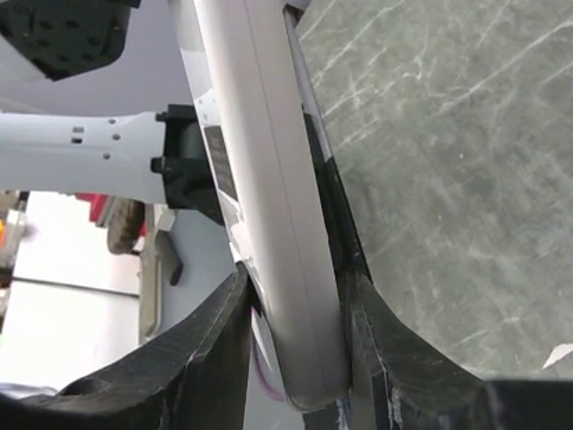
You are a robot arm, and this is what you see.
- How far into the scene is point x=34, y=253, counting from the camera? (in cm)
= 264.9
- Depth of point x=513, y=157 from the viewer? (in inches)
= 12.8
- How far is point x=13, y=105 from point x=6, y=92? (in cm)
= 2.0
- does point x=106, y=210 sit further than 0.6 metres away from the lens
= yes
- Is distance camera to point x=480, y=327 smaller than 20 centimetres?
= no
